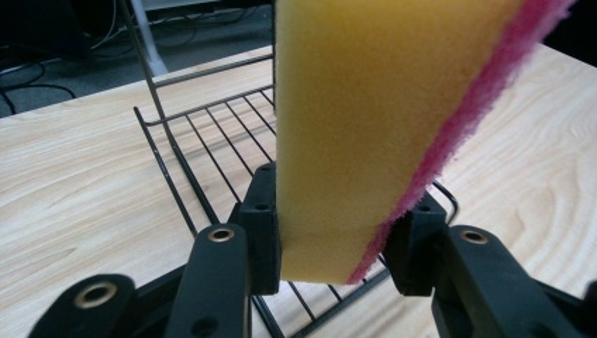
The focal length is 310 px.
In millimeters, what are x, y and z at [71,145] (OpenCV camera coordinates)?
(-200, -21, 267)

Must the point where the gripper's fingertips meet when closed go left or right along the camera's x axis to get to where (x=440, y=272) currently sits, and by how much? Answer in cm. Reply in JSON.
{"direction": "right", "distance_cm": 2.5}

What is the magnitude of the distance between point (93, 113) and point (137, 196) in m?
0.12

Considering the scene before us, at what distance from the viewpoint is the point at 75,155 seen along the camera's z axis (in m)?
0.26

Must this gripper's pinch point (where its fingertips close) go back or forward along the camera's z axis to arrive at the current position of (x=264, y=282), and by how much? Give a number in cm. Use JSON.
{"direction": "back", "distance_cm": 3.5}

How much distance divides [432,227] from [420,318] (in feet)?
0.48

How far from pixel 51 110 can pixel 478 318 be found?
1.225 ft

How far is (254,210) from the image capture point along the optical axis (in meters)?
0.07

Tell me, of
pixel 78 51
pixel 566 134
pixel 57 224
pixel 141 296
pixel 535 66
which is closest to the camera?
pixel 141 296

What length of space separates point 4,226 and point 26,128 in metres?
0.11

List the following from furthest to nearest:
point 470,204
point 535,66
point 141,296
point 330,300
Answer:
point 535,66 → point 470,204 → point 330,300 → point 141,296

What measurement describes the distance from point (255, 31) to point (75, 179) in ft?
5.50

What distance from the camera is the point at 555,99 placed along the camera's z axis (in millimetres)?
363

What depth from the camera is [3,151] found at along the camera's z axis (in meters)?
0.26

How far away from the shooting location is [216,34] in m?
1.67

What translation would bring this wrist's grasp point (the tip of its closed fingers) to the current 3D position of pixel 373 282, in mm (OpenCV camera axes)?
(30, 52, 46)

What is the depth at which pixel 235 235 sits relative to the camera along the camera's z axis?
71 mm

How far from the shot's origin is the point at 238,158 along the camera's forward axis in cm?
27.0

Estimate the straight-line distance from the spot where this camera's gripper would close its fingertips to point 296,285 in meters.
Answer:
0.11

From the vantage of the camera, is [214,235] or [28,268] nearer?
[214,235]

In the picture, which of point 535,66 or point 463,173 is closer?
point 463,173

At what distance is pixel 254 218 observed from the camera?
0.241ft

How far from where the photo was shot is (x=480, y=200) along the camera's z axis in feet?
0.84

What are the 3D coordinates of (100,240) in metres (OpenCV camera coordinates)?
(-0.139, 0.049, 0.212)

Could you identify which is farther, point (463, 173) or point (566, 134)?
point (566, 134)

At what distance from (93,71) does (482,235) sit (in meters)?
1.70

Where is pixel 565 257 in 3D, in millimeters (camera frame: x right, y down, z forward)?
(199, 65, 226)
